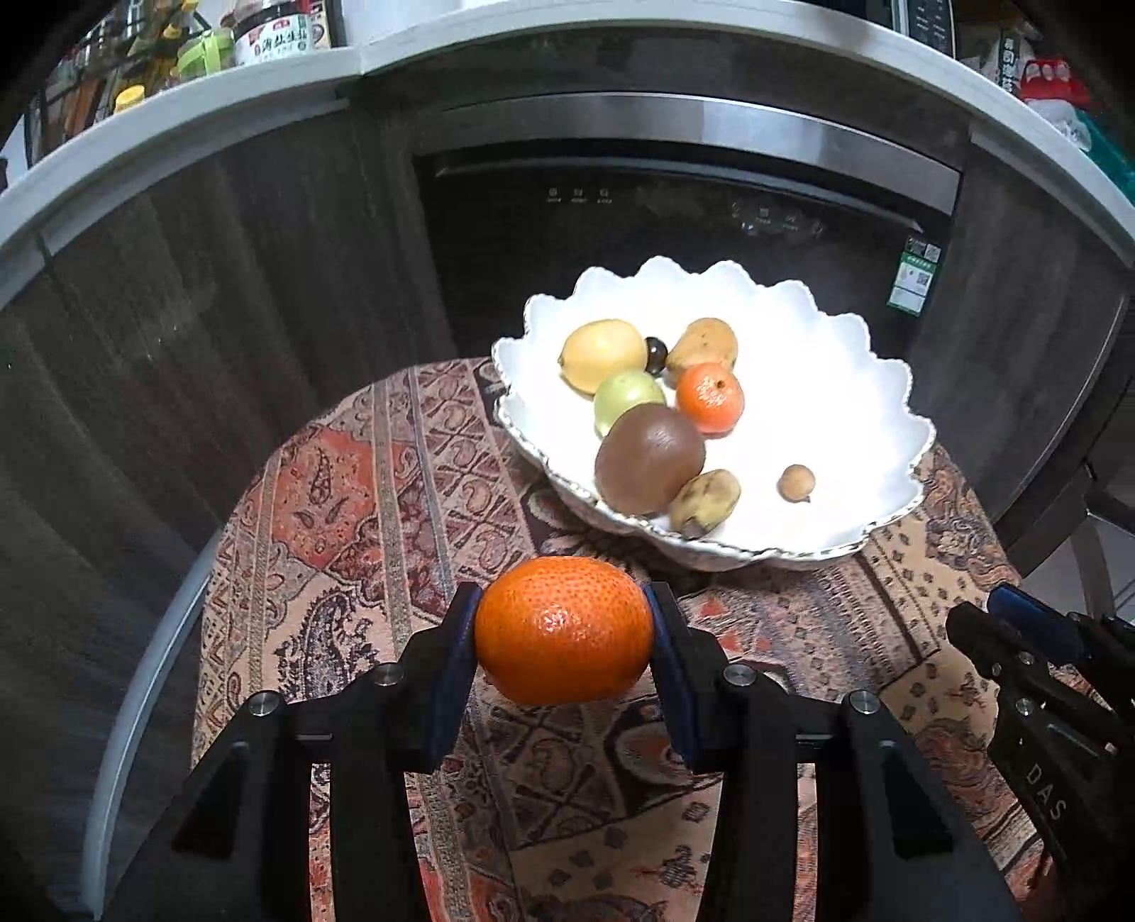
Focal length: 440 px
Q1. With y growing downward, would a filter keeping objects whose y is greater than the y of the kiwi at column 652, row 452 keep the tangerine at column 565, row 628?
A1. Yes.

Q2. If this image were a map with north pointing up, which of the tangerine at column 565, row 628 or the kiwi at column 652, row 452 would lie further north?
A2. The kiwi.

